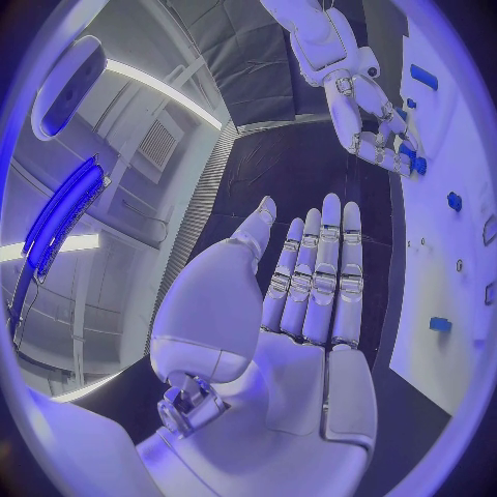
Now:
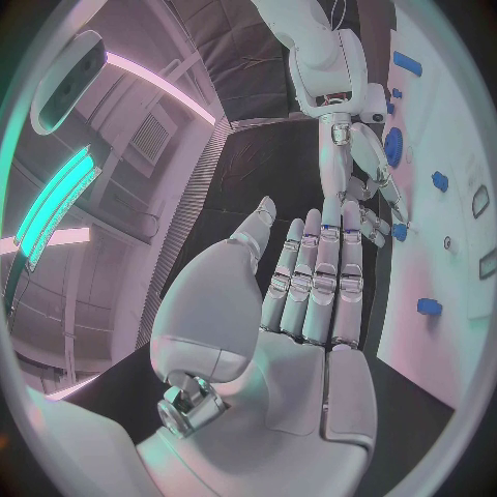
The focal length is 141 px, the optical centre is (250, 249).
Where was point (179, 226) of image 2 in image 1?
[188, 231]
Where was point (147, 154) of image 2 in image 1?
[155, 160]
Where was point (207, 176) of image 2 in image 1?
[215, 181]
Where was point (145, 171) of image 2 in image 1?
[153, 177]
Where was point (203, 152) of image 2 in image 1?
[210, 157]
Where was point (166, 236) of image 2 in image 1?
[175, 241]
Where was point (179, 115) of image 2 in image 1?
[185, 121]
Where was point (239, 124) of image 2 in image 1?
[246, 128]
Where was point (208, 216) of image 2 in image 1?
[217, 222]
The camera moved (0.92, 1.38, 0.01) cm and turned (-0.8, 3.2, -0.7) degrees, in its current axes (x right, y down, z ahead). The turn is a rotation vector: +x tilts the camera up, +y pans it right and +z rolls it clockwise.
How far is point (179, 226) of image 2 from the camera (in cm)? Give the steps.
Same point in image 1: (188, 231)
Lens distortion: too large to triangulate
Depth by eye: about 128.1 cm
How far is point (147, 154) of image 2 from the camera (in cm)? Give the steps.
Same point in image 1: (155, 160)
Lens distortion: too large to triangulate
Depth by eye: about 144.7 cm
